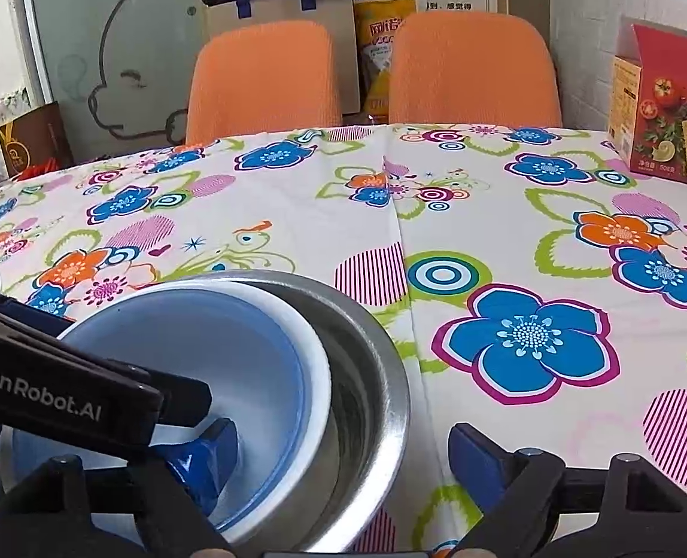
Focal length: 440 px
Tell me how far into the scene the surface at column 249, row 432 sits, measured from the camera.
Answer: 5.7 in
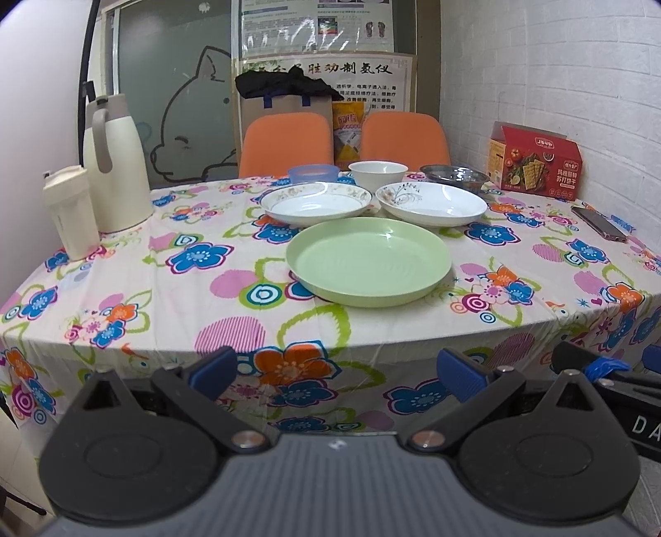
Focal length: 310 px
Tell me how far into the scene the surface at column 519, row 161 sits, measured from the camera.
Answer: 23.5 in
